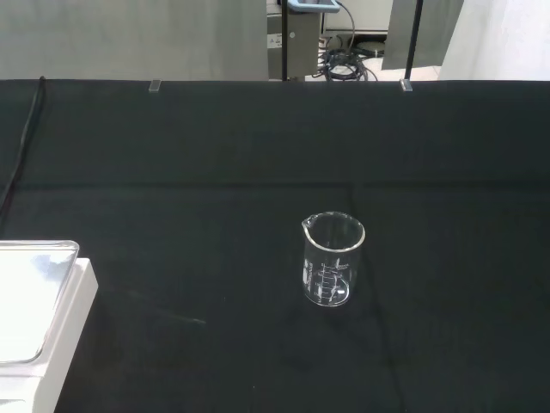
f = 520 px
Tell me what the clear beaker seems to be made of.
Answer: Clear glass
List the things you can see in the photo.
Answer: There is a clear beaker, part of a white scale with a shiny top, a black cloth-like surface, and some dark cables.
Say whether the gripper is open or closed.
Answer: No gripper is visible in the photo, so I can't tell whether it is open or closed.
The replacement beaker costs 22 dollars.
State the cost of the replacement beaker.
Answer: 22 dollars
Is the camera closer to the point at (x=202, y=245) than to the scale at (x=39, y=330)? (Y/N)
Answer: N.
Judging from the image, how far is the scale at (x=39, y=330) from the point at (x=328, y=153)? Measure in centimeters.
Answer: 51.8 cm.
